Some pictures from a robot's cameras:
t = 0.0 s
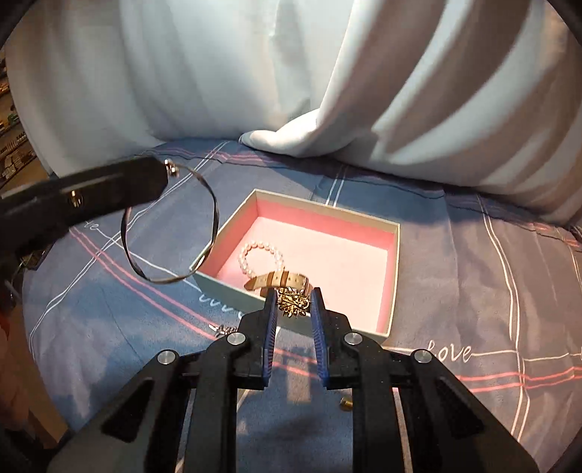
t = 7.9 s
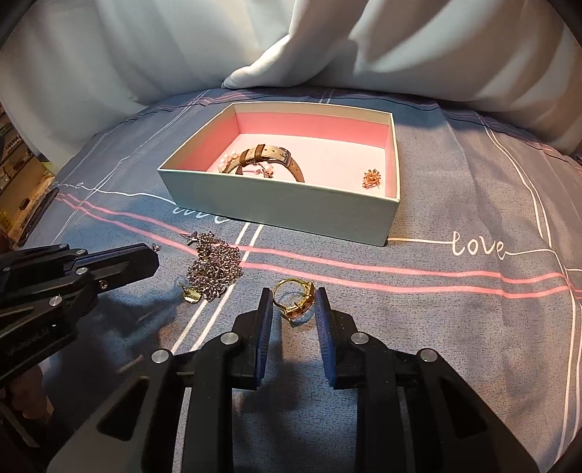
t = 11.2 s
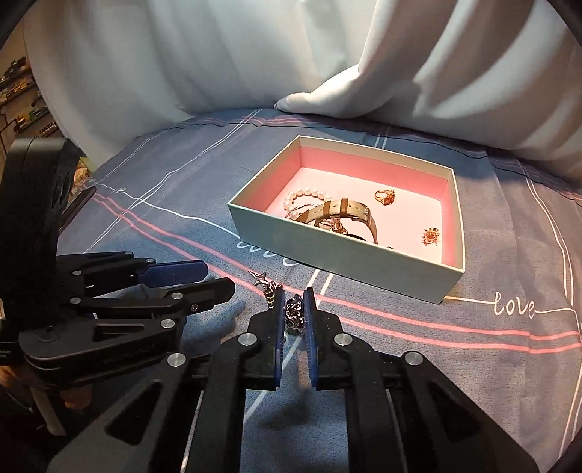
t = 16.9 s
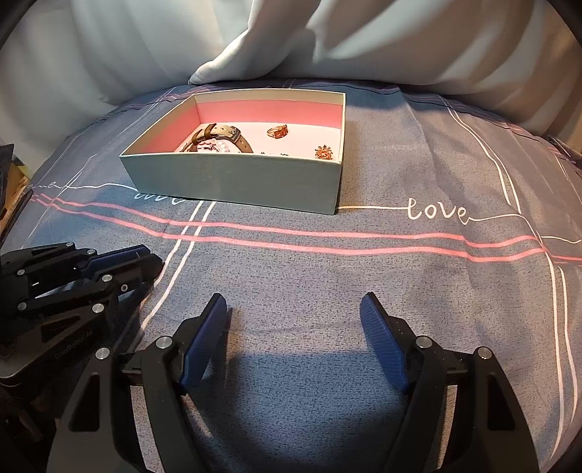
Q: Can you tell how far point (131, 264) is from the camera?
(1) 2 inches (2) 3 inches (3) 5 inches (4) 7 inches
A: 3
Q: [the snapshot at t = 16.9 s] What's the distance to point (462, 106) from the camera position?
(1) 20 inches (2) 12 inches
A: 2
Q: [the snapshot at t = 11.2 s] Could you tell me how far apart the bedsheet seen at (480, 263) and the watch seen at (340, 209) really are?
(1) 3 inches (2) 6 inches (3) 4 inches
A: 2
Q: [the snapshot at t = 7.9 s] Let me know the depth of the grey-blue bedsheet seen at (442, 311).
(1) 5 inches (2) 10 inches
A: 1
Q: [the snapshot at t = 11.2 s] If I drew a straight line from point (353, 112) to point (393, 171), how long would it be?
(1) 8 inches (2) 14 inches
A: 1
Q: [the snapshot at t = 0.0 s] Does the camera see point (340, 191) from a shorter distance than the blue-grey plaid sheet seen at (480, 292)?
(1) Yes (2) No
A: 2
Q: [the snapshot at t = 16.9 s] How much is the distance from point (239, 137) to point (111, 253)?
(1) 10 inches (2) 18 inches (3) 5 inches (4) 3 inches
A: 3
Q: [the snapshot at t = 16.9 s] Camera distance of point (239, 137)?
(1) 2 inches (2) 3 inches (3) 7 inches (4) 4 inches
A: 3
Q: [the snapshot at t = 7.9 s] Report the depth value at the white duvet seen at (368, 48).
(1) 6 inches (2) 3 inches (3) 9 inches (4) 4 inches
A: 3
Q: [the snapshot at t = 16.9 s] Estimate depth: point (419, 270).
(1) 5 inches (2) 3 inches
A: 1
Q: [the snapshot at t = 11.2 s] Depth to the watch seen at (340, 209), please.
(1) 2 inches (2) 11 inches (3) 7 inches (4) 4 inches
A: 3
